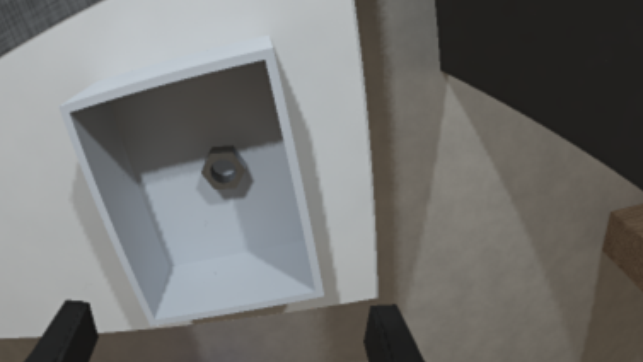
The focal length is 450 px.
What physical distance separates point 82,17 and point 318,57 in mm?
118

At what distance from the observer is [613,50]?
38.7 centimetres

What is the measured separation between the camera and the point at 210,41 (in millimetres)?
203

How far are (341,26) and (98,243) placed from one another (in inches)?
7.13

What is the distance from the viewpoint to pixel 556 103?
0.514 m

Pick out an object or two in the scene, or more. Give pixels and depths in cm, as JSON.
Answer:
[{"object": "nut", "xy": [219, 178], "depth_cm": 22.3}, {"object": "tray", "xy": [167, 195], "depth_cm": 22.8}]

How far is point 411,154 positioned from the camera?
0.967 meters

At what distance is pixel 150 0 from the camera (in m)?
0.190

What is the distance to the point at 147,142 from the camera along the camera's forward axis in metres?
0.215

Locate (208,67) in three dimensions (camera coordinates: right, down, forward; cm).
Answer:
(-4.1, -4.3, 16.0)

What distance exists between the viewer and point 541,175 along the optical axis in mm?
1037

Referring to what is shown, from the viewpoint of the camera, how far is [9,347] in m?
1.050

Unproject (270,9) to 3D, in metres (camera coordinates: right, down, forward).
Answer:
(-0.022, -0.081, 0.201)
